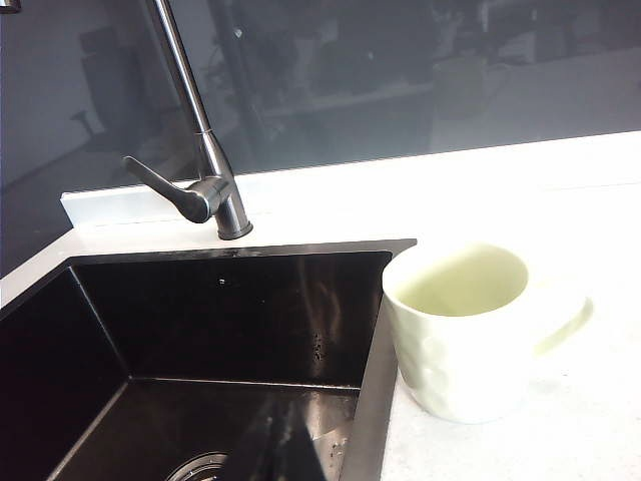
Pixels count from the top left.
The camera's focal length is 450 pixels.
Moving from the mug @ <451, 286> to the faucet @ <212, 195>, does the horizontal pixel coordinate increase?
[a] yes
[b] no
[b]
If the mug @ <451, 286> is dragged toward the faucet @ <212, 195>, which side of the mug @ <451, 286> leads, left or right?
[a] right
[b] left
[b]
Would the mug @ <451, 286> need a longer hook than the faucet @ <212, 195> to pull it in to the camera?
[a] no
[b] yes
[a]
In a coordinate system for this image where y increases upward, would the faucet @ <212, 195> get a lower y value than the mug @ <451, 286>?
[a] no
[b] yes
[a]
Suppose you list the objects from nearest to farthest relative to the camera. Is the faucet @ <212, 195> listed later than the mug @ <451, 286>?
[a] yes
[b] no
[a]
